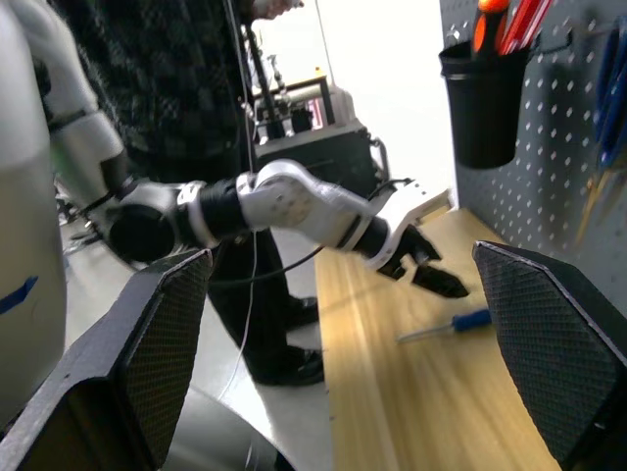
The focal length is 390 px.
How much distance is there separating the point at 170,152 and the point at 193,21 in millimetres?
268

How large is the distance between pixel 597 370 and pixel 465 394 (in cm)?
33.5

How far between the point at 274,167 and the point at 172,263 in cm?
31.1

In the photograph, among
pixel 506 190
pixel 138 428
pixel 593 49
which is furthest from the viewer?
pixel 506 190

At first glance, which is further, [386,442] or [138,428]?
[386,442]

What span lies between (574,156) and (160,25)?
749 millimetres

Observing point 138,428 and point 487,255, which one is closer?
point 138,428

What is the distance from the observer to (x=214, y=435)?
1.401 feet

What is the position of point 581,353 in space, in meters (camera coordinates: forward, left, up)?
(0.064, -0.046, -0.020)

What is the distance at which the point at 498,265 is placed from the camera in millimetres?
92

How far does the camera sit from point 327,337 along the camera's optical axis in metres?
0.477

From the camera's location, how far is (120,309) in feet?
0.224

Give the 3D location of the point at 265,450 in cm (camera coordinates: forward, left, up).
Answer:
(45.6, 5.0, -25.4)

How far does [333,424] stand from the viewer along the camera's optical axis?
35.5cm

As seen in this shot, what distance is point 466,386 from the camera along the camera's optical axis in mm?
365

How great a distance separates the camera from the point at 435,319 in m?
0.460

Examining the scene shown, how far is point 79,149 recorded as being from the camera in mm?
346

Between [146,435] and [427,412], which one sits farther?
[427,412]

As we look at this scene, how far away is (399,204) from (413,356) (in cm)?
16.5

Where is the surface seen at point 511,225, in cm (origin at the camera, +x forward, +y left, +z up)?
(55.7, -29.4, 1.6)

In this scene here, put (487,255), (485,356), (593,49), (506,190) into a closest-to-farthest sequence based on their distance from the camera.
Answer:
(487,255), (593,49), (485,356), (506,190)

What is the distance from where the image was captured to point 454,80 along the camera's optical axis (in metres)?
0.370

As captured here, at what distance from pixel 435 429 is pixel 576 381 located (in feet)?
1.004
